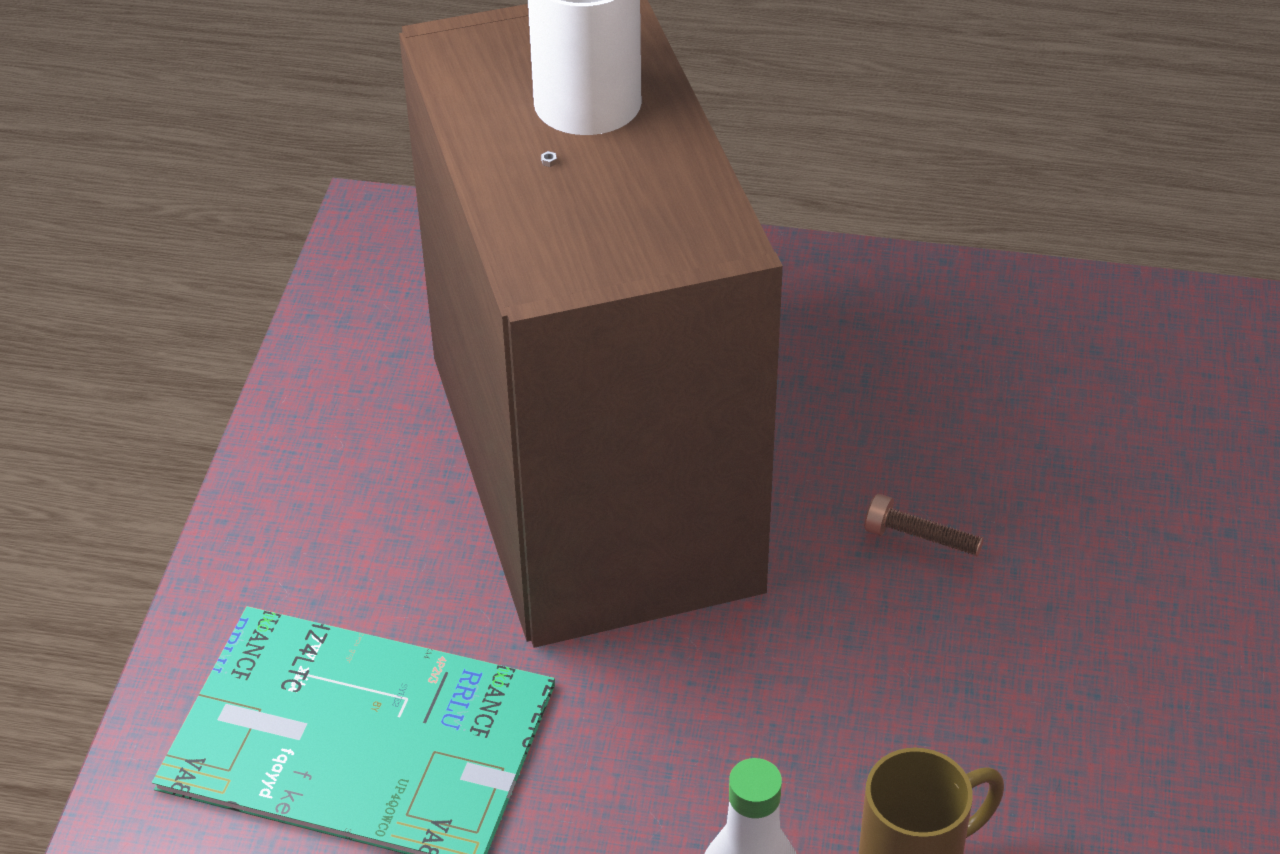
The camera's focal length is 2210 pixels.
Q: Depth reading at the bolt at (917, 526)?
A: about 168 cm
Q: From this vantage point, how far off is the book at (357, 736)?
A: about 156 cm
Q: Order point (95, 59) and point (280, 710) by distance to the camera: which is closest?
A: point (280, 710)
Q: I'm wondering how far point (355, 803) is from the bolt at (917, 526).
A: about 47 cm
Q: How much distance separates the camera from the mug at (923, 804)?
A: about 148 cm
